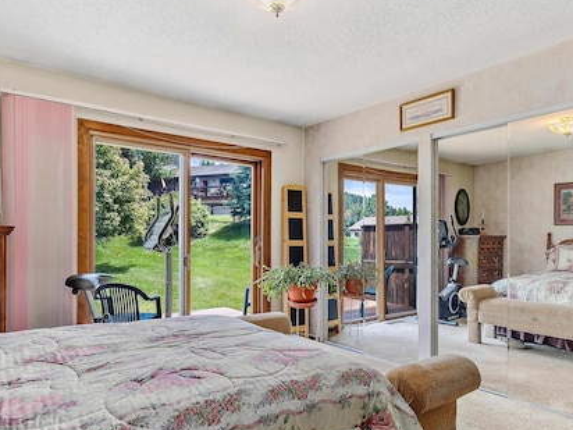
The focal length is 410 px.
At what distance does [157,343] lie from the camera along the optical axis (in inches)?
68.9

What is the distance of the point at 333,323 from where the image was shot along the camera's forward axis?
494cm

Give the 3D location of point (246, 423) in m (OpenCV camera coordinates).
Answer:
(-0.12, 0.62, 1.16)

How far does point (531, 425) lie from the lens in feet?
8.83

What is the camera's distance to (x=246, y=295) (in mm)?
4782

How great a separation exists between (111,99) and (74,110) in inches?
14.0

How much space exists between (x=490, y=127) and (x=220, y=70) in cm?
228

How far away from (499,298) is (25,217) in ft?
12.7

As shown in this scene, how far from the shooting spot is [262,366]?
142 centimetres

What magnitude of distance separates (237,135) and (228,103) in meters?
0.42

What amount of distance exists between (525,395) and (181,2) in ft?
11.9

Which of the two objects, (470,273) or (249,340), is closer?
(249,340)

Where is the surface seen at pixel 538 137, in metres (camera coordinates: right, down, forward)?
(1.90, -0.58, 3.24)

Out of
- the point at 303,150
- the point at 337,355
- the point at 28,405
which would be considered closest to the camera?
the point at 28,405

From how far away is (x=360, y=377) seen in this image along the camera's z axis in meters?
1.48

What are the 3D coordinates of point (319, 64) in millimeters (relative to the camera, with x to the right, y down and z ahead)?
(251, -1191, 3364)

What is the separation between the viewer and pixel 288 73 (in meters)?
3.50

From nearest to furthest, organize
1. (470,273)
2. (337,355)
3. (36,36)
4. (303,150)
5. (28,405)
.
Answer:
(28,405) < (337,355) < (36,36) < (470,273) < (303,150)

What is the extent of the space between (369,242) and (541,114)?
1.96 m

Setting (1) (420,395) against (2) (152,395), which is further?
(1) (420,395)

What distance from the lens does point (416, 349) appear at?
154 inches

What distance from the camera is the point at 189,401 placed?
3.72 feet

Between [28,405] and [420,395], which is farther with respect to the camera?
[420,395]
